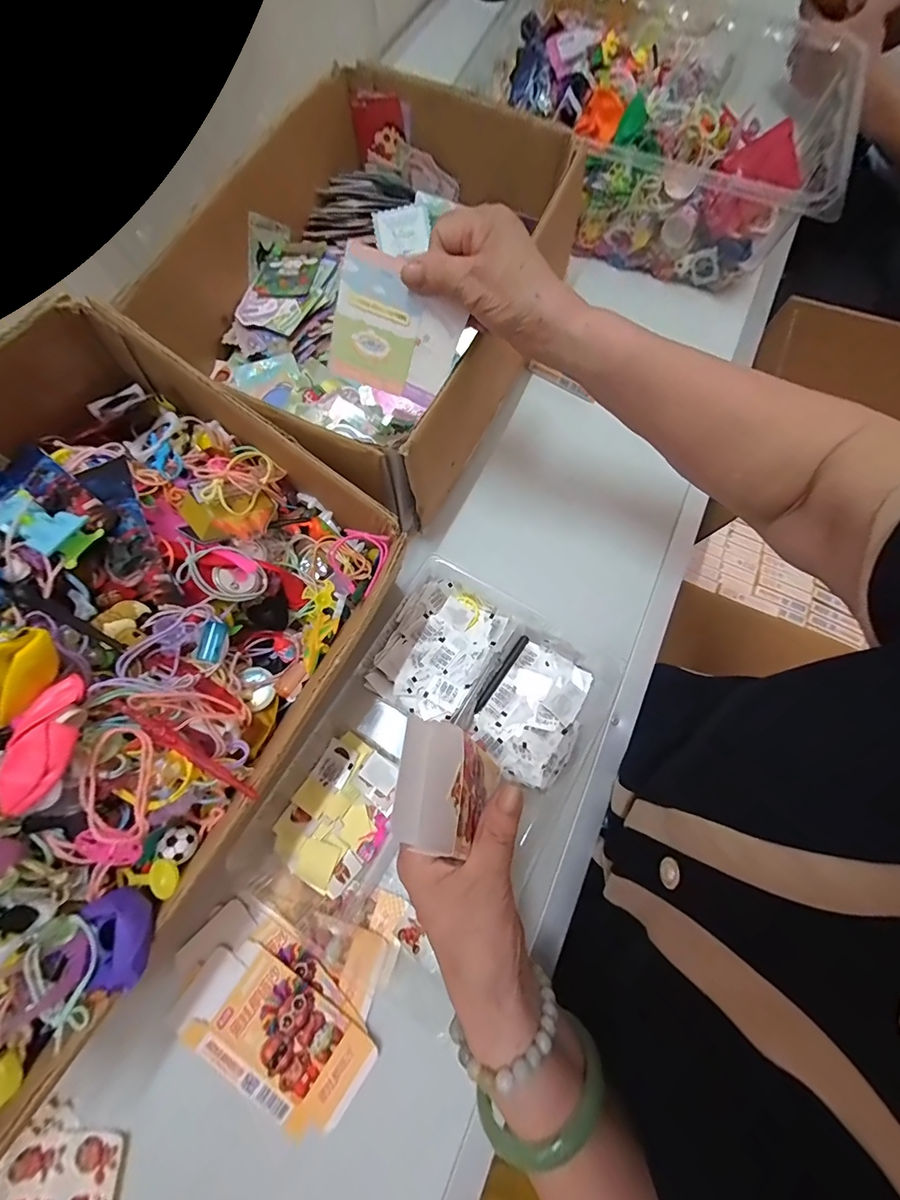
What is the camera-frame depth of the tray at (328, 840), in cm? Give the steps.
Opposite edges: (533, 610), (336, 980)
Real size across the line of sight ≈ 36.3 cm
Apparent size = √((533 - 336)² + (980 - 610)²) = 419 px
Focal length ≈ 430 px
Distance from the camera = focal length × real size / apparent size = 430 × 36.3 / 419 = 37.3 cm
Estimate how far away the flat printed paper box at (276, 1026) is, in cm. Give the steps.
Opposite edges: (200, 967), (352, 1098)
Real size across the line of sight ≈ 15.4 cm
Apparent size = √((352 - 200)² + (1098 - 967)²) = 201 px
Distance from the camera = focal length × real size / apparent size = 430 × 15.4 / 201 = 32.9 cm
